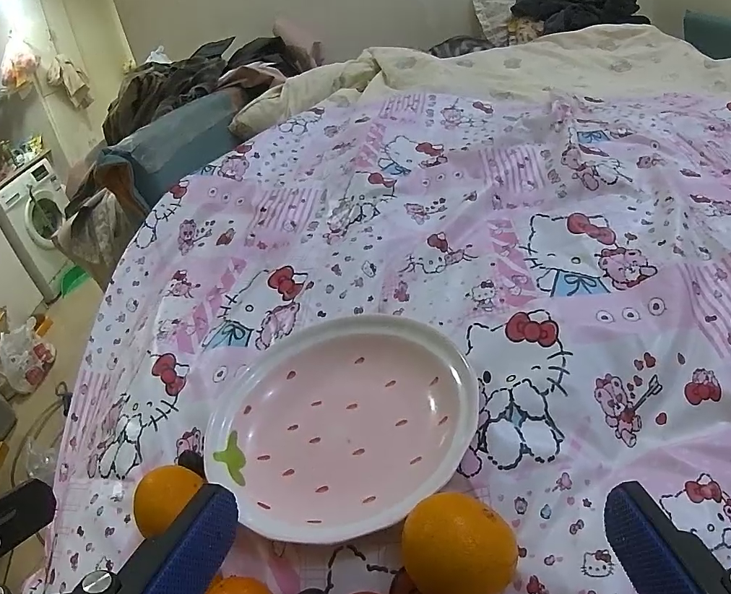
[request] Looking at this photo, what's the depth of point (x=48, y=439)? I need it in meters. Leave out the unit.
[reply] 1.227
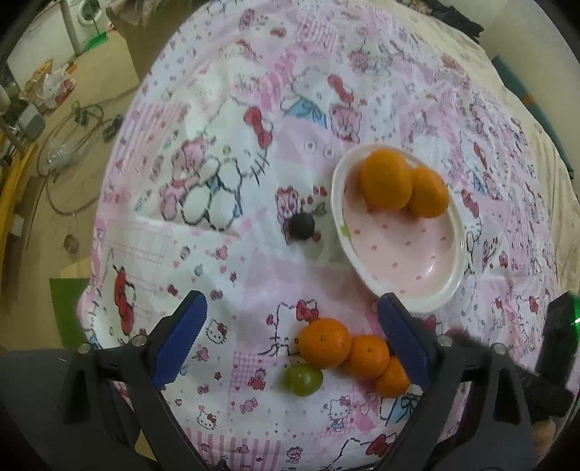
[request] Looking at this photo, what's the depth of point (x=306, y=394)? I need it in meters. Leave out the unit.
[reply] 0.144
